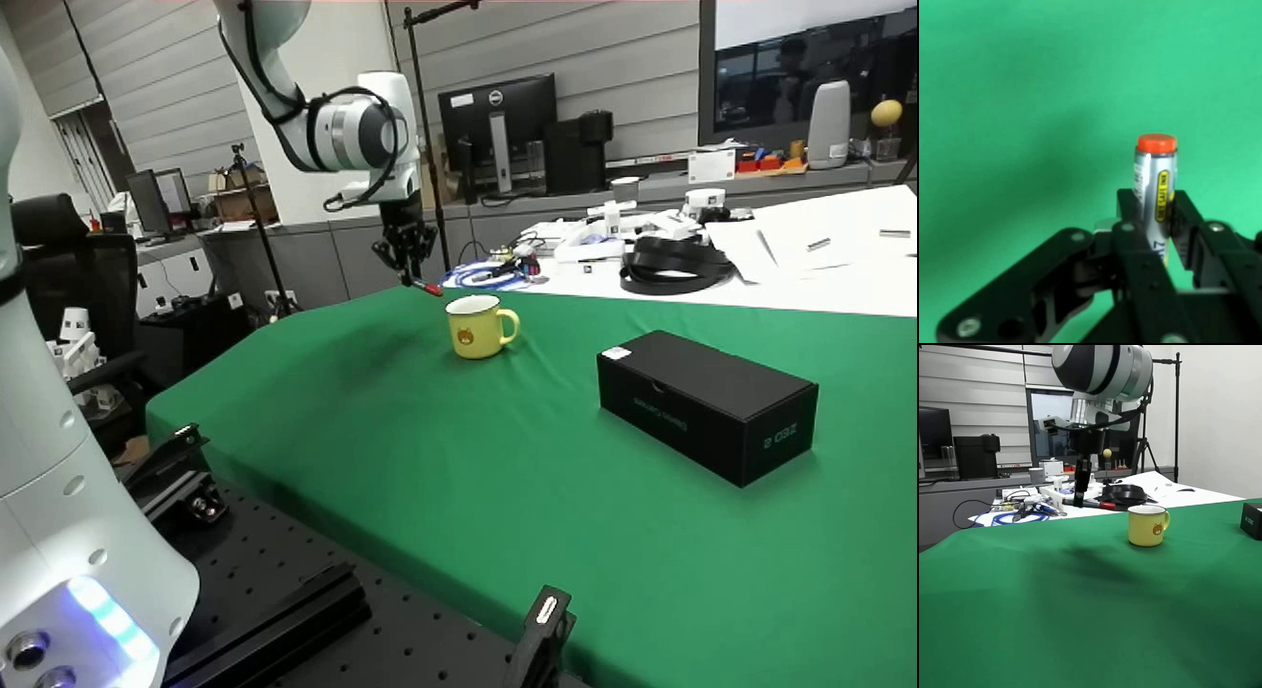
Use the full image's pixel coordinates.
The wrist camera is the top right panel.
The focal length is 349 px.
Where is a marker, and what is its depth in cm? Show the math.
Position in the image: (1157, 167)
Opposite edges: (1137, 199), (1172, 199)
Size in pixels = 1172 − 1137 = 35 px
Real size ≈ 1.6 cm
Depth = focal length × real size ÷ size in pixels = 349 × 1.6 ÷ 35 = 16.0 cm
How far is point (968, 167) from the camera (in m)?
0.26
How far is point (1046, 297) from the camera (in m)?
0.10
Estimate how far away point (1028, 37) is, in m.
0.25
